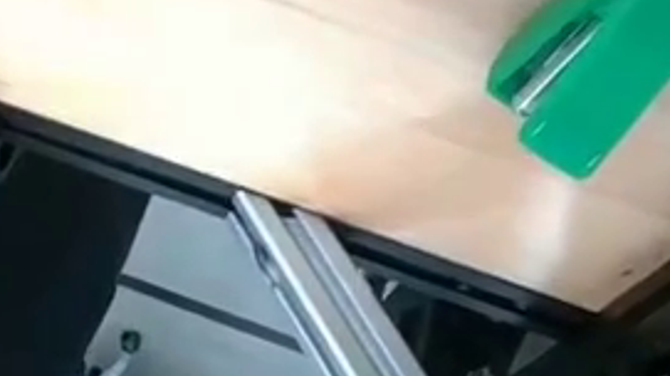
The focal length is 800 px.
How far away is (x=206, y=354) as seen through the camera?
6.461 feet

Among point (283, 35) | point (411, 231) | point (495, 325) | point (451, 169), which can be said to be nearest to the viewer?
point (283, 35)

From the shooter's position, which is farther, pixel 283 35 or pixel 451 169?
pixel 451 169

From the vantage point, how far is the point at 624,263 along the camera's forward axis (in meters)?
0.220

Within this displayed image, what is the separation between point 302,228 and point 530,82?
0.294 ft

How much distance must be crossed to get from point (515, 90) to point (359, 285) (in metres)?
0.081

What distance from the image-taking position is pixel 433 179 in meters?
0.210

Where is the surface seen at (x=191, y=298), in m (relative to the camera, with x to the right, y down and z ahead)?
(-0.328, 0.249, 1.774)

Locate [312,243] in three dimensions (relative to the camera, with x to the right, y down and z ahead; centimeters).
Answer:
(-0.7, 1.6, 23.0)

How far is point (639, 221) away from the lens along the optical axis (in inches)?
8.13

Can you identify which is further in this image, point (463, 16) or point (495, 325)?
point (495, 325)

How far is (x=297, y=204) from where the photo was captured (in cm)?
23.1

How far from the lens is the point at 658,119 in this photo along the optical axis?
18.1 cm

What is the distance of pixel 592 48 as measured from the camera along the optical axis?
146mm

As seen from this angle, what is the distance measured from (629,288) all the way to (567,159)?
9.3 centimetres

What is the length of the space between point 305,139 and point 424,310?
73 millimetres

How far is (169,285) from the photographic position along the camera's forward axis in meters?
1.736
